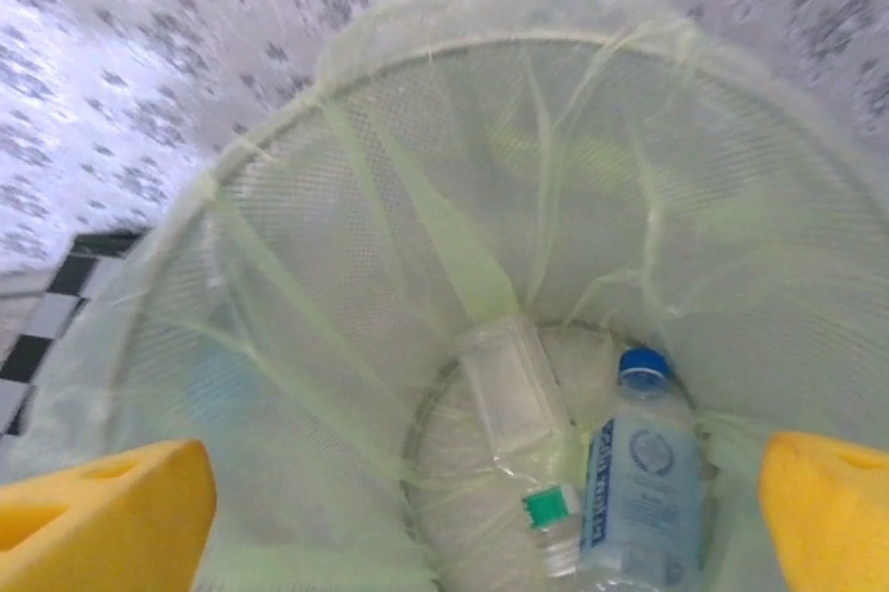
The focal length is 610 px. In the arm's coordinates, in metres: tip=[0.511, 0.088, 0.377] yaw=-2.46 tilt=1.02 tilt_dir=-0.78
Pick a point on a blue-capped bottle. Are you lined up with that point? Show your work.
Blue-capped bottle: pixel (643, 495)
Spot straight below the gripper: (583, 580)
Gap right in the picture ≈ 0.040 m
Gap up in the picture ≈ 0.042 m
Picture right, in the arm's axes = (cos(yaw), sin(yaw)) = (cos(-2.46), sin(-2.46)) = (-0.777, -0.630)
Picture up, in the arm's axes = (-sin(yaw), cos(yaw)) = (0.630, -0.777)
Move = gap right × picture right + gap up × picture up = 0.040 × (-0.777, -0.630) + 0.042 × (0.630, -0.777) = (-0.005, -0.058) m
Goal = tip + move = (0.511, 0.088) + (-0.005, -0.058) = (0.506, 0.030) m
Distance to move = √((-0.005)² + (-0.058)²) = 0.058 m
Lined up (within 0.02 m)? 0.058 ≥ 0.02, so no
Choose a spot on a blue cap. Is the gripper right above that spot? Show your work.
Blue cap: pixel (640, 359)
Spot straight below the gripper: (583, 580)
Gap right in the picture ≈ 0.052 m
Gap up in the picture ≈ 0.131 m
Picture right, in the arm's axes = (cos(yaw), sin(yaw)) = (cos(-2.46), sin(-2.46)) = (-0.777, -0.630)
Picture up, in the arm's axes = (-sin(yaw), cos(yaw)) = (0.630, -0.777)
Move = gap right × picture right + gap up × picture up = 0.052 × (-0.777, -0.630) + 0.131 × (0.630, -0.777) = (0.042, -0.135) m
Goal = tip + move = (0.511, 0.088) + (0.042, -0.135) = (0.553, -0.047) m
Distance to move = √(0.042² + (-0.135)²) = 0.141 m
Lined up (within 0.02 m)? 0.141 ≥ 0.02, so no
